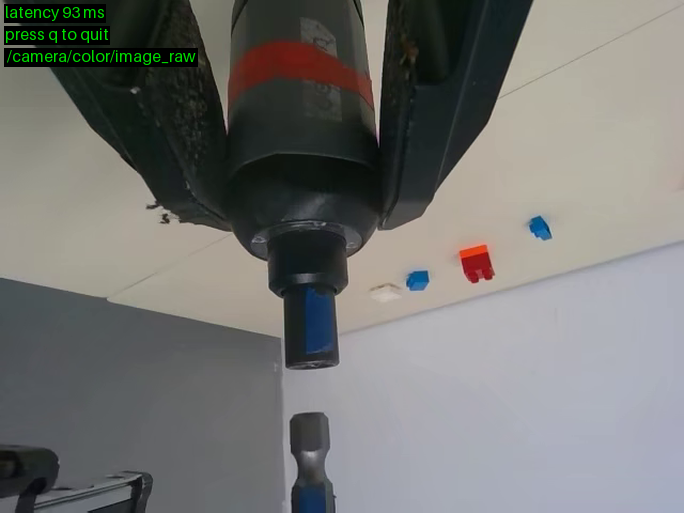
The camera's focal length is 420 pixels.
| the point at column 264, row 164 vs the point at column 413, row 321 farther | point at column 413, row 321 |
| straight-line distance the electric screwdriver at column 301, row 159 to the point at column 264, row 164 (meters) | 0.007 |
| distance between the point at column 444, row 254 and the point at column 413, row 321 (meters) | 0.254 |
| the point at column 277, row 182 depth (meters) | 0.077 |
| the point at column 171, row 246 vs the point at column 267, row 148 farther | point at column 171, row 246 |
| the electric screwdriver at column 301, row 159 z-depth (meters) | 0.078 |
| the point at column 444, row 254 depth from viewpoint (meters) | 0.510 |
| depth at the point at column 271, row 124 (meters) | 0.080 |
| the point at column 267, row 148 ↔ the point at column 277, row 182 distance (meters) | 0.007 |
